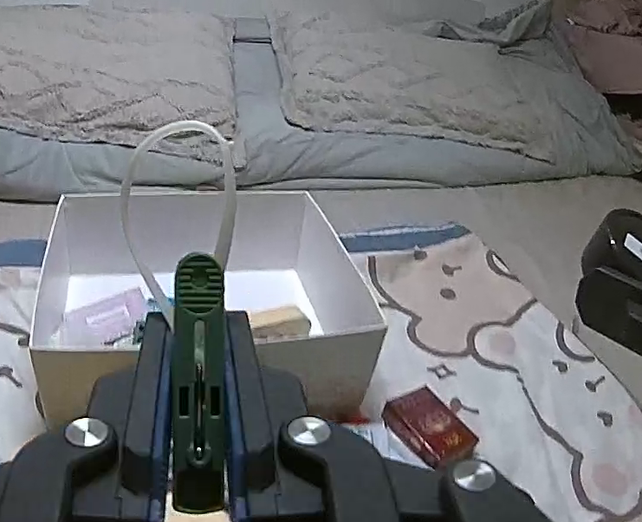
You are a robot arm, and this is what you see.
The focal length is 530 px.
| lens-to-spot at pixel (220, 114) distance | 38in |
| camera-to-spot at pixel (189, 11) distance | 44in |
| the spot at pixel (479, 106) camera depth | 45in |
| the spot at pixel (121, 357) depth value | 15in |
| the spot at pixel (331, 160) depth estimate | 41in |
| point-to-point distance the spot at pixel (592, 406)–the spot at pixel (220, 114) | 31in |
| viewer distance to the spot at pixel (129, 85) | 36in |
